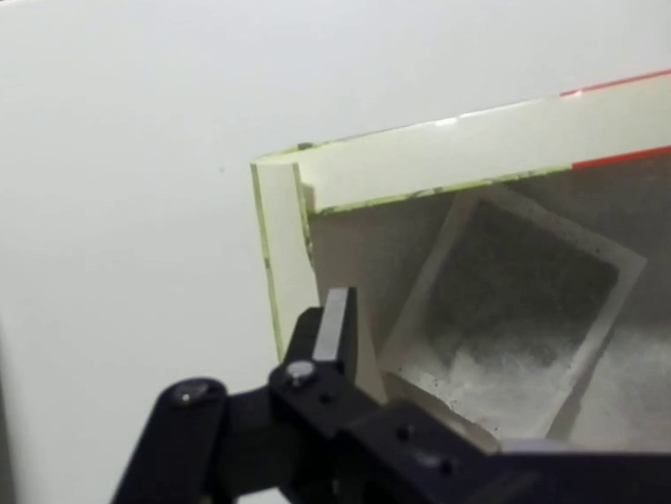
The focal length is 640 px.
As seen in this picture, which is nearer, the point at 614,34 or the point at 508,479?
the point at 508,479

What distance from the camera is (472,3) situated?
278 mm

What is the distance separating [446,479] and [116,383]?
1.032 feet

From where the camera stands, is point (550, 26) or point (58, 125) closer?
point (550, 26)

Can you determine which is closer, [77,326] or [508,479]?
[508,479]

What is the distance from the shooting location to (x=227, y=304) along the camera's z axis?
337mm

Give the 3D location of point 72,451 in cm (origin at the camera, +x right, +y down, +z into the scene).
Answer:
(-14.7, 11.2, 38.2)

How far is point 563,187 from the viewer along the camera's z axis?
0.199 meters

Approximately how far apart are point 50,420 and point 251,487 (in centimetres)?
30.8

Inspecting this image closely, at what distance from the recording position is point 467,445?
90 millimetres

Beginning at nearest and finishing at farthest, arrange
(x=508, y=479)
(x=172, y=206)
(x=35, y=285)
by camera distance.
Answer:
(x=508, y=479) < (x=172, y=206) < (x=35, y=285)

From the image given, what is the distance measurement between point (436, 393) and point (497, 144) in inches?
3.73

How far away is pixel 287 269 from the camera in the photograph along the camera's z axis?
0.595 feet

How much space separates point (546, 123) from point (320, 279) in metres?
0.075

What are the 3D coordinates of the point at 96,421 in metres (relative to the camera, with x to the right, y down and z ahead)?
(-0.131, 0.094, 0.374)

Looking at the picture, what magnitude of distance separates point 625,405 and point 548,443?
2.7 cm

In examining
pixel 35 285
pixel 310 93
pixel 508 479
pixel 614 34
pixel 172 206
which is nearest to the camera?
pixel 508 479

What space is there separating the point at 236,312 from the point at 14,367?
147 mm

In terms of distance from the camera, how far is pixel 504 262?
204 mm

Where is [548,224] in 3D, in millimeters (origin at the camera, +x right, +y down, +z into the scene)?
(69, -9, 199)

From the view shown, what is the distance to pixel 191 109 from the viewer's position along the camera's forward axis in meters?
0.334

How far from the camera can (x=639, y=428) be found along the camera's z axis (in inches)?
7.55

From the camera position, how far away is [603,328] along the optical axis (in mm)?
192
